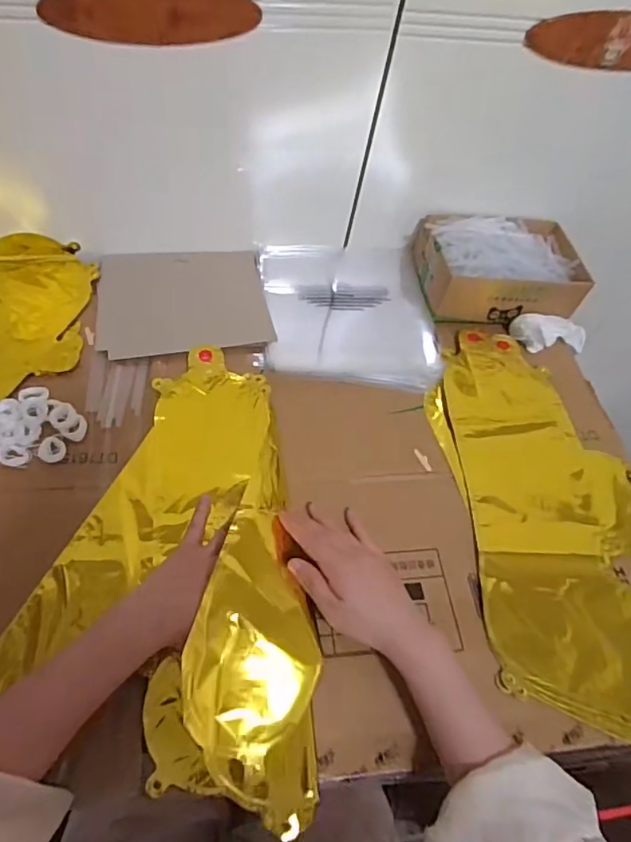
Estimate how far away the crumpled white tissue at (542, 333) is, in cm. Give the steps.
Endpoints: (508, 333), (585, 333)
Physical span ≈ 9.5 cm
Span in pixels = 585 - 508 = 77 px
Focal length ≈ 540 px
Depth = focal length × physical span / span in pixels = 540 × 9.5 / 77 = 66.6 cm
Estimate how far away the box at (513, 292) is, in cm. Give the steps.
Endpoints: (411, 266), (589, 273)
Physical span ≈ 22.1 cm
Span in pixels = √((589 - 411)² + (273 - 266)²) = 178 px
Depth = focal length × physical span / span in pixels = 540 × 22.1 / 178 = 67.0 cm
